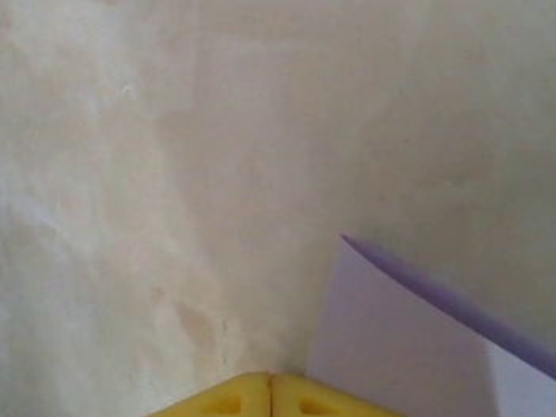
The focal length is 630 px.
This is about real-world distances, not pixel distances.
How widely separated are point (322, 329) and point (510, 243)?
0.031 m

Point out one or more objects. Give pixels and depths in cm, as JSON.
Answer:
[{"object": "paper", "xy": [425, 363], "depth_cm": 7.6}]

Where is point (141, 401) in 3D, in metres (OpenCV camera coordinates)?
(-0.028, 0.039, 0.129)

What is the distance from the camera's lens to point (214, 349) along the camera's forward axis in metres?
0.107

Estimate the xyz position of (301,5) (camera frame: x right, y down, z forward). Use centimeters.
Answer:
(0.3, -2.6, 7.8)

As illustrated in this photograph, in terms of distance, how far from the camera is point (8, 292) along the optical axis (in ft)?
0.550

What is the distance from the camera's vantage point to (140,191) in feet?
0.368

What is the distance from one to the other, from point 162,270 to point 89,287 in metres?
0.029

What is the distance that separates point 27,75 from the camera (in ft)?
0.439

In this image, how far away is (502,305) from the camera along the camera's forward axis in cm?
6.8

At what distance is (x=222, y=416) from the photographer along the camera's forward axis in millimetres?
78

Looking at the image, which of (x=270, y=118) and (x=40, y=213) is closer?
(x=270, y=118)

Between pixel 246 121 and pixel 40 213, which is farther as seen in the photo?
pixel 40 213

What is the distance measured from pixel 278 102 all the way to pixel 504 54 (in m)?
0.032

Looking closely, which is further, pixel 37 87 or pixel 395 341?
pixel 37 87

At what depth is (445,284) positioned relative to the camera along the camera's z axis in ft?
0.237

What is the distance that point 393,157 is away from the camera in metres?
0.073
